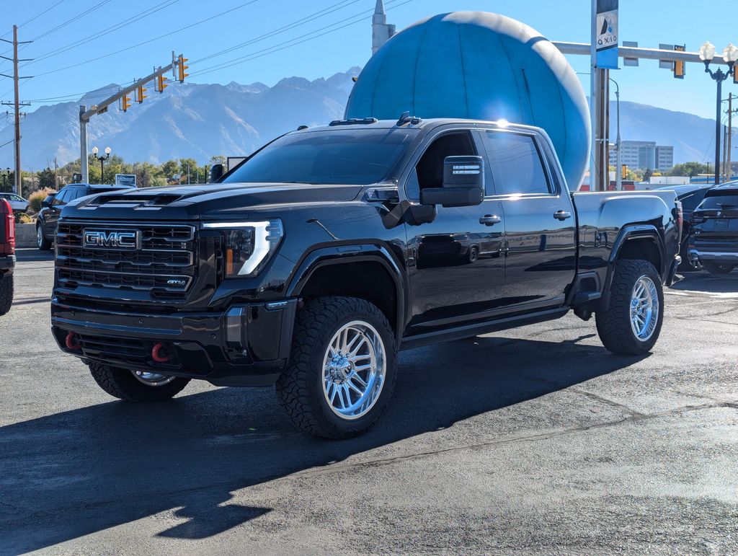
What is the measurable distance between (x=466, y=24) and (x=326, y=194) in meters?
17.1

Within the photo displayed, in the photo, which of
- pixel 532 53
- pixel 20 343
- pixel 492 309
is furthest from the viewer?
pixel 532 53

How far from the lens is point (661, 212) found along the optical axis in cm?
905

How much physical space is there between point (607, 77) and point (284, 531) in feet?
85.8

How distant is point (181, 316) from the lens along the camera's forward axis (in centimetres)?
521

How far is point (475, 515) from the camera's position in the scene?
4.36m

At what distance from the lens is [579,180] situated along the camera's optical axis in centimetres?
2248

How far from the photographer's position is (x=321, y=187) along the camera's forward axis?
231 inches

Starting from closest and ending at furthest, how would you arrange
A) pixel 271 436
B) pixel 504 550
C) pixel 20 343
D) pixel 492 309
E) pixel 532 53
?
pixel 504 550 → pixel 271 436 → pixel 492 309 → pixel 20 343 → pixel 532 53

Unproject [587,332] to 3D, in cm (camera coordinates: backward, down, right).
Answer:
(-1032, 60, 244)

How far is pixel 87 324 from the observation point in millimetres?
5609

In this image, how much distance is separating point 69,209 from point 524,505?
11.3ft

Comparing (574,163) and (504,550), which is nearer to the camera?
(504,550)

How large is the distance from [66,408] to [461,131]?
3567 mm

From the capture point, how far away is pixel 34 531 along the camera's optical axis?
4.17 metres

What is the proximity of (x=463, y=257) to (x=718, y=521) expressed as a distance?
2.81 meters

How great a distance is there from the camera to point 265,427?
613 centimetres

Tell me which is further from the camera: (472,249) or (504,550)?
(472,249)

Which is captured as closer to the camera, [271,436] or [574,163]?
[271,436]

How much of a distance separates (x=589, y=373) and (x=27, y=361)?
5121 mm

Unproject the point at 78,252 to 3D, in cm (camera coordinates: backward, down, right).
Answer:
(-581, -16, -182)

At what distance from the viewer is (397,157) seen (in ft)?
21.1

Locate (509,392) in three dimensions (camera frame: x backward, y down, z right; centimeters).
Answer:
(-715, 88, 109)
